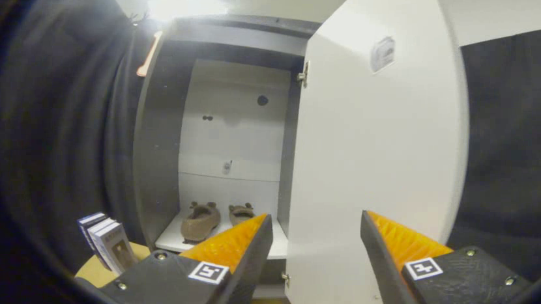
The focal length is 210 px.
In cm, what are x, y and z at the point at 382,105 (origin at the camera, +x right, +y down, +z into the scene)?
(10.9, -5.2, 18.4)

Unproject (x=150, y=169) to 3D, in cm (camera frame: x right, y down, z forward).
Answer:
(-28.4, 5.3, 44.3)

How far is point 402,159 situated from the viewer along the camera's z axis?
0.156 meters

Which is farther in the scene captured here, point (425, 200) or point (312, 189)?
point (312, 189)

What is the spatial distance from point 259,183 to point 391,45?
623 millimetres

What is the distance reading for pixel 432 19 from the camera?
0.105m

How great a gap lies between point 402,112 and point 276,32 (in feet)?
1.478

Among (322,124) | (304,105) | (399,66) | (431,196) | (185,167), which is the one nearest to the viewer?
(431,196)

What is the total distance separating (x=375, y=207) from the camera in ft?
0.607

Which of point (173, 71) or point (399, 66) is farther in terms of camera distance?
point (173, 71)

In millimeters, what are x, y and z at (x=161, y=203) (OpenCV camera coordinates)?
(-300, 162, 513)

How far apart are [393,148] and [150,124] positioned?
0.467m

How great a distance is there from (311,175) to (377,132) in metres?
0.187

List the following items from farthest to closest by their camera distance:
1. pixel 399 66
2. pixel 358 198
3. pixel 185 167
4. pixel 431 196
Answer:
pixel 185 167
pixel 358 198
pixel 399 66
pixel 431 196

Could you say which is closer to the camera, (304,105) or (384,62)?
(384,62)

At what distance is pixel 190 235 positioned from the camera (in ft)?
1.475

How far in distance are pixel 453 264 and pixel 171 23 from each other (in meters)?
0.601

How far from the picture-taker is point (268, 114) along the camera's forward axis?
720 mm

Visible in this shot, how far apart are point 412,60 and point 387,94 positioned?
0.048 meters

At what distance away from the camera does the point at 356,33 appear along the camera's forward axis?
0.235 meters

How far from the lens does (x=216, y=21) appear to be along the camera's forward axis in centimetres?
44.3

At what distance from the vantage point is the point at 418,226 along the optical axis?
12.8 cm

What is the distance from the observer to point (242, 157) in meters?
0.710
